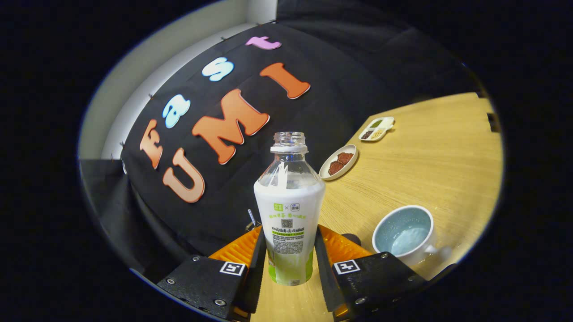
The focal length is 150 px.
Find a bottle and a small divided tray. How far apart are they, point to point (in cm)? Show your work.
Bottle: pixel (289, 210), depth ≈ 9.8 cm
Small divided tray: pixel (377, 128), depth ≈ 48.4 cm
Gap in the image plane ≈ 39.7 cm
Depth gap = 48.4 - 9.8 = 38.6 cm
Straight-line distance = √(gap in the image plane² + depth gap²) = √(39.7² + 38.6²) = 55.4 cm
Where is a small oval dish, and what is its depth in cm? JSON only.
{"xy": [339, 162], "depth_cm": 51.3}
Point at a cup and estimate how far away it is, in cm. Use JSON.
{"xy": [404, 233], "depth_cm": 11.6}
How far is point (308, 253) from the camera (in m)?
0.118
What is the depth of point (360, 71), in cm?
67.9
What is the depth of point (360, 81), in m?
0.686
